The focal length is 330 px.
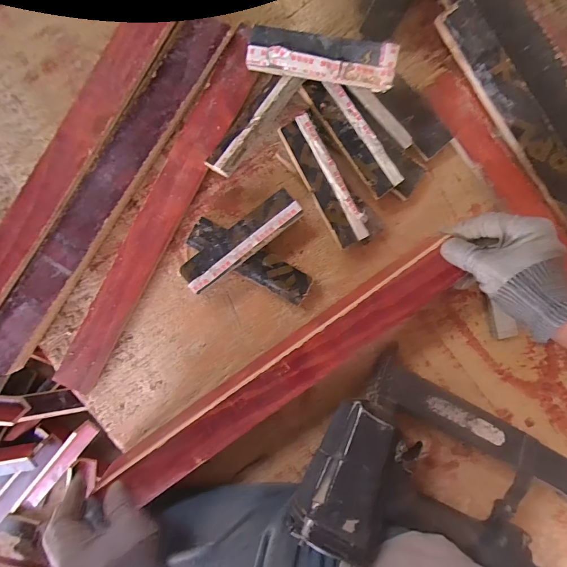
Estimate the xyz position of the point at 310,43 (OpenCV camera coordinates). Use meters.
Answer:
(0.030, -0.261, 0.359)

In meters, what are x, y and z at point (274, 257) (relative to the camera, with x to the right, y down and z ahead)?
(-0.011, -0.033, 0.413)

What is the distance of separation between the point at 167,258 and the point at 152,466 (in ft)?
0.813

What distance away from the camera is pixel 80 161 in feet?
1.265

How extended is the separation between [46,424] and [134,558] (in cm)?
97.4

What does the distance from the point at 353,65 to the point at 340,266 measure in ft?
0.743

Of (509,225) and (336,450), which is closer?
(509,225)

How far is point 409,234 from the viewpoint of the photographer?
429mm

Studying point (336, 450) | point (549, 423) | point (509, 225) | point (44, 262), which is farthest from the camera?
point (549, 423)

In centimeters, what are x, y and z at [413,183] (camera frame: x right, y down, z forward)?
(16.4, -12.6, 41.5)

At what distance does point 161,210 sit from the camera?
41.4 centimetres

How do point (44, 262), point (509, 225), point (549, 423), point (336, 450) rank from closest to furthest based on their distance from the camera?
point (509, 225)
point (336, 450)
point (44, 262)
point (549, 423)

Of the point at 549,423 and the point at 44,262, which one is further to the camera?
the point at 549,423

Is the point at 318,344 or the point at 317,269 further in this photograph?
the point at 317,269

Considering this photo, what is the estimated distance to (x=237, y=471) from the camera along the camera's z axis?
0.440m

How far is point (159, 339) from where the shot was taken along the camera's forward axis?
0.437m

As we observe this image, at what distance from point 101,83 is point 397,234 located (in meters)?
0.394

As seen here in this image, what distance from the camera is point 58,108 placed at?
41.4 cm

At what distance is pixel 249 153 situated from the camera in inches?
16.45

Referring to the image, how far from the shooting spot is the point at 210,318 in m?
0.436

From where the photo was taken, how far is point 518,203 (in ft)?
1.342

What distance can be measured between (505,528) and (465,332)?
0.217 m

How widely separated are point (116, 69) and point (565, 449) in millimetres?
742
